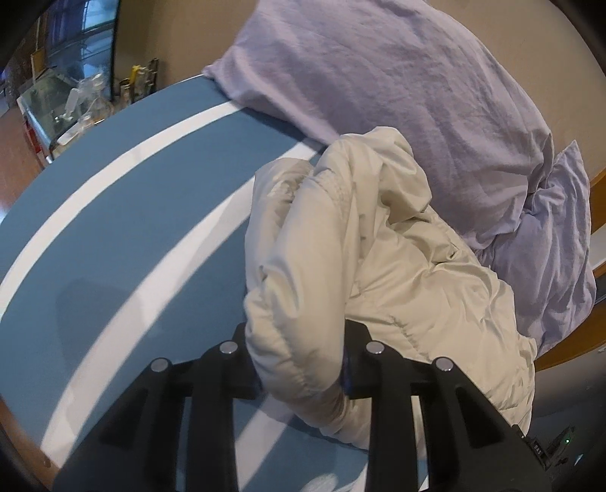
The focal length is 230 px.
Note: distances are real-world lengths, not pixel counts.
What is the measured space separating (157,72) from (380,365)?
2.917 feet

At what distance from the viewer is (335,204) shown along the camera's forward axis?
0.321 feet

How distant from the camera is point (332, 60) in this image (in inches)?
9.43

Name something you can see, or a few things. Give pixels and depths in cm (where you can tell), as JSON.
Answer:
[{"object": "cream quilted puffer jacket", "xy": [383, 273]}, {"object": "crumpled lilac duvet", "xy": [398, 87], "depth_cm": 23.8}]

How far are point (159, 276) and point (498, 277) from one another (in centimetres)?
58.7

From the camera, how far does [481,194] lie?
29.0 cm

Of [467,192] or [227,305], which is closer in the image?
[227,305]

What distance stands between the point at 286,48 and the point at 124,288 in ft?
1.156

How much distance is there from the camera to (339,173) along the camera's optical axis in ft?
0.356

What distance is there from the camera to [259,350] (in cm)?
7.1

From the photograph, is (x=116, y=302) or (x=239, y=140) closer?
(x=116, y=302)

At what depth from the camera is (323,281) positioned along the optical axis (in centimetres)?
8.0

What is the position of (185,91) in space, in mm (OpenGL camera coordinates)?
(-179, 238, -266)

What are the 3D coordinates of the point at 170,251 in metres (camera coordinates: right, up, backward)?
(-0.109, -0.004, -0.171)

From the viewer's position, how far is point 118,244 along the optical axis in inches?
5.98

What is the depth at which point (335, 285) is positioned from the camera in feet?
0.272

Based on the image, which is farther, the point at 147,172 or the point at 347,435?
the point at 147,172

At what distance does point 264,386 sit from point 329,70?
13.51 inches
